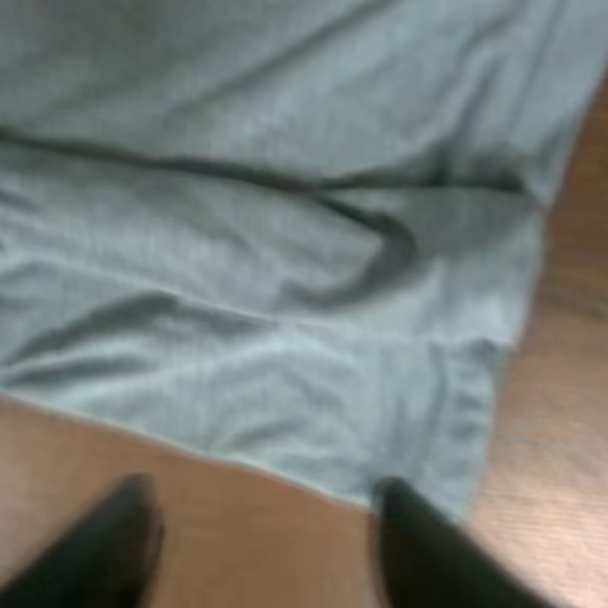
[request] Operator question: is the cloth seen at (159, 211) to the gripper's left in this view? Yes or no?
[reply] yes
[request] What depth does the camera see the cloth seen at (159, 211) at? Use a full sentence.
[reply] Along the camera's viewing axis, the cloth seen at (159, 211) is 20.7 cm out.
